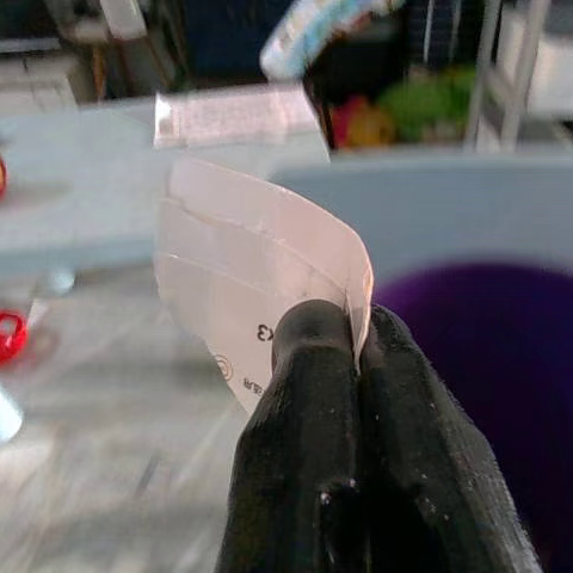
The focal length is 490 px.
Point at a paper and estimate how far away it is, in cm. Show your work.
Location: (238, 114)
Endpoints: (156, 121), (312, 109)
Apparent size = sqrt((312 - 156)^2 + (121 - 109)^2) = 156 px
Physical size ≈ 32.0 cm
Depth = focal length * physical size / apparent size = 490 * 32.0 / 156 = 100.5 cm
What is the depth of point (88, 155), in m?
0.899
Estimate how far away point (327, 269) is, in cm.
10.5
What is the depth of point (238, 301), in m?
0.130
